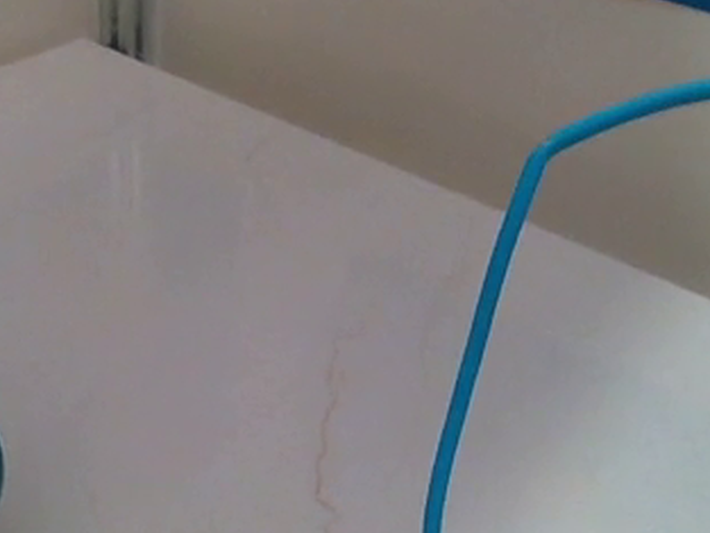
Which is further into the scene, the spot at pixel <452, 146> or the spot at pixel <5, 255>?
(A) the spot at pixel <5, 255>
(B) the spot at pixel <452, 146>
(B) the spot at pixel <452, 146>
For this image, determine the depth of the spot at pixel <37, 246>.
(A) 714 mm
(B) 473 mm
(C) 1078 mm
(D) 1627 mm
(B) 473 mm
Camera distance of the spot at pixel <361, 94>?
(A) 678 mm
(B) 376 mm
(A) 678 mm
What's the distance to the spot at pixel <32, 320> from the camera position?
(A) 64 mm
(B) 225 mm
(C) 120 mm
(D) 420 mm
(D) 420 mm
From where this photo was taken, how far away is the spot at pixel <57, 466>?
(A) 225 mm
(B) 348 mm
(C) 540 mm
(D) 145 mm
(B) 348 mm
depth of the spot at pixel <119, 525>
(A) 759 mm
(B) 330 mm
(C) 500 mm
(B) 330 mm
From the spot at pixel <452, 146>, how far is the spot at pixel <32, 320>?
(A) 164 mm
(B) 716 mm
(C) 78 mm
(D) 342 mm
(D) 342 mm
